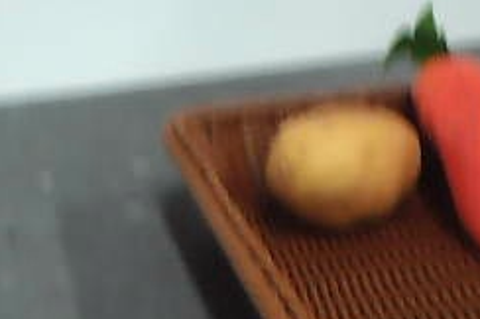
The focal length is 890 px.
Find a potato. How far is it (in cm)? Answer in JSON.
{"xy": [343, 162], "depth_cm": 42.6}
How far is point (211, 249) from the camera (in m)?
0.476
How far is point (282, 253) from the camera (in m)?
0.448
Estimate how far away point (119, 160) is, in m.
0.602
